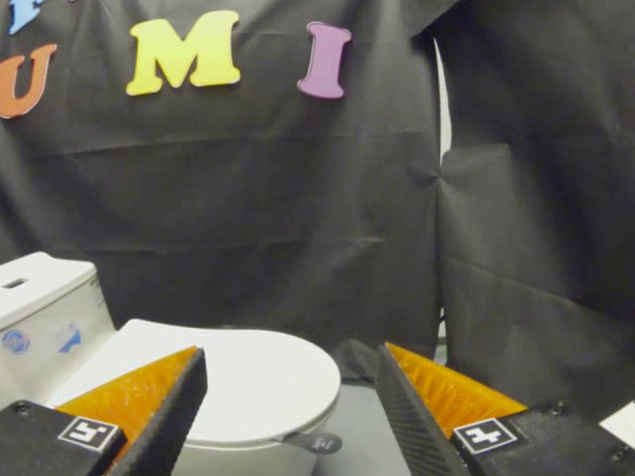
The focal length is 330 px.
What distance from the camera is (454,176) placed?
3.025 ft

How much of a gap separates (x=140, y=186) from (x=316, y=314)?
83.9 cm

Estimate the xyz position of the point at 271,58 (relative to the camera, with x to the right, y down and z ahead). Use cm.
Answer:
(-14.9, -69.5, 97.0)

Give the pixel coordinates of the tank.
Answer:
(15,315)

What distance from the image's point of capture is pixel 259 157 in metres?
1.077

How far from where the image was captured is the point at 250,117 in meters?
1.026

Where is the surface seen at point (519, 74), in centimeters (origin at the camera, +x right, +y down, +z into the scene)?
(44.1, -39.2, 53.1)

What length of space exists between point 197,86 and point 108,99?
14.29 inches

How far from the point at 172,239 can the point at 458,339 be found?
1022 mm

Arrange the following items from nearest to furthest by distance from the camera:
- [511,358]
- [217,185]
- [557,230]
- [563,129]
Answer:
1. [563,129]
2. [557,230]
3. [511,358]
4. [217,185]

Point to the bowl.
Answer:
[238,470]

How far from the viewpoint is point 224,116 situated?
3.319 feet

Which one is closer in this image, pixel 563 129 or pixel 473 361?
pixel 563 129

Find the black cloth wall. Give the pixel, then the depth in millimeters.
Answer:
(560,206), 522 millimeters

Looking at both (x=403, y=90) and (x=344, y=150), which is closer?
(x=403, y=90)

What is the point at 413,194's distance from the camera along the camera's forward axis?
1057 millimetres

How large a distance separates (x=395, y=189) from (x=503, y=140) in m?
0.454

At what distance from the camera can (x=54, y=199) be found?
3.306 feet

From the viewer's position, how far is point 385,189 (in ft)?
3.581

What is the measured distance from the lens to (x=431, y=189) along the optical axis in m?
1.026
